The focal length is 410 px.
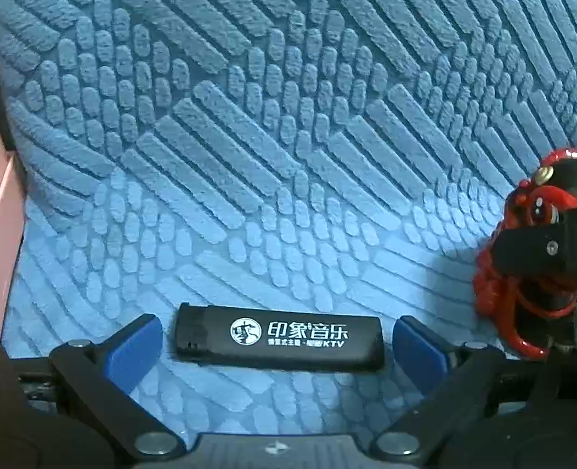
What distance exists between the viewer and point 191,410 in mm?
136

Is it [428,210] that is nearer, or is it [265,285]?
[265,285]

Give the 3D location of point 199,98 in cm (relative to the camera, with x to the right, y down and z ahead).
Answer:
(-3.8, -5.8, 16.6)

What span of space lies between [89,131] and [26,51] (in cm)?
4.7

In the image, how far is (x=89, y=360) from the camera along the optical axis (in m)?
0.092

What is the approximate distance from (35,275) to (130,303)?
0.049m

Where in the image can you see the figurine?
(548, 209)

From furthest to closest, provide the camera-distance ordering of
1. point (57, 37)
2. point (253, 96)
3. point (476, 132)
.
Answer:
point (476, 132)
point (253, 96)
point (57, 37)

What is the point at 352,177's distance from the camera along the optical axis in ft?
0.674

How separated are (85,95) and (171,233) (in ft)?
0.243

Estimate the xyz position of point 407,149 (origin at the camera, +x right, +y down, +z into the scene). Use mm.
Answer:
(61, -43, 202)

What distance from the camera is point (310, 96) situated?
17.6 cm

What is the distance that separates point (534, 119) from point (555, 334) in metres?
0.127

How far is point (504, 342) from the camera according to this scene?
0.166 m

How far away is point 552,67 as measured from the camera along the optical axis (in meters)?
0.183

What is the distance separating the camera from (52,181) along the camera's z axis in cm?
16.5

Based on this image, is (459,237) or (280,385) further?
(459,237)

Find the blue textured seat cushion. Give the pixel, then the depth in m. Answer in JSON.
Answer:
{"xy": [281, 101], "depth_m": 0.175}

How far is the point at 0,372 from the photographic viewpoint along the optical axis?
0.235 ft

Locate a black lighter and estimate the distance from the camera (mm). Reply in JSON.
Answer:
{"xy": [281, 337], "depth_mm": 153}
